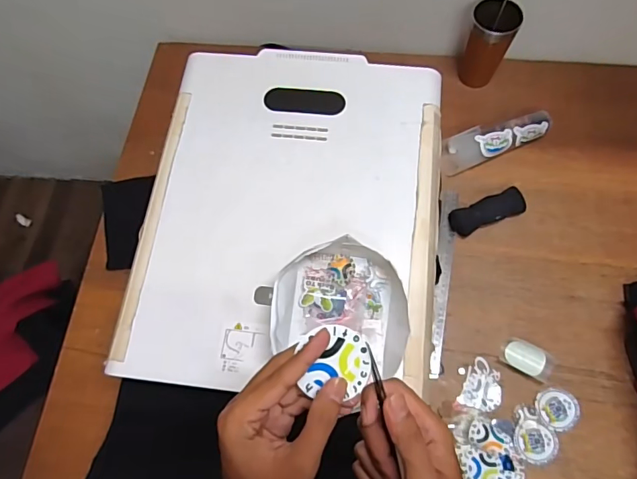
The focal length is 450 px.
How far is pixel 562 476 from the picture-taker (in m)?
0.645

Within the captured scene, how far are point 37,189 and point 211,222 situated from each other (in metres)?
1.488

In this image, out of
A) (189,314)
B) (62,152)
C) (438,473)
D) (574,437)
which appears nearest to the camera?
(438,473)

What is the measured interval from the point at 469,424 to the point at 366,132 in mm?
453

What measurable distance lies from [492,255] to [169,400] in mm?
556

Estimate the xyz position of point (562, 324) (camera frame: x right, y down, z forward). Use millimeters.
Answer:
(386, 135, 713)

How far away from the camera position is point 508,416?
670mm

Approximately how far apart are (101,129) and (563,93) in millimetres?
1672

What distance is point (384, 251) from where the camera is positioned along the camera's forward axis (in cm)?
58.5

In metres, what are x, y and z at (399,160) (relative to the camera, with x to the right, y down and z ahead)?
(0.115, -0.112, 0.638)

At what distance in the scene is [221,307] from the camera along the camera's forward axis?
1.901 ft

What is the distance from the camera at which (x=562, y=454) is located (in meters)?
0.653

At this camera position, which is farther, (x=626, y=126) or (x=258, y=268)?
(x=626, y=126)

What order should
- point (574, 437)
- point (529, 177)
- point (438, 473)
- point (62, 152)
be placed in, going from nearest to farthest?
point (438, 473), point (574, 437), point (529, 177), point (62, 152)

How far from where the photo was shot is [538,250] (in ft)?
2.520

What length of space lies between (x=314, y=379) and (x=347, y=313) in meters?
0.219

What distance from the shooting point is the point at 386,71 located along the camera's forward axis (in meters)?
0.696

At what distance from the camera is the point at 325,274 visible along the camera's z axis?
574 millimetres

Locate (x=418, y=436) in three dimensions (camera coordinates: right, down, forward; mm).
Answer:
(72, 142, 323)

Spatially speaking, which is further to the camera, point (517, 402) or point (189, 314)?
point (517, 402)

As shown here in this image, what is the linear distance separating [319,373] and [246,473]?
0.083 m

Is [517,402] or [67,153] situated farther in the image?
[67,153]

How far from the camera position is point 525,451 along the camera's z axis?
645 mm
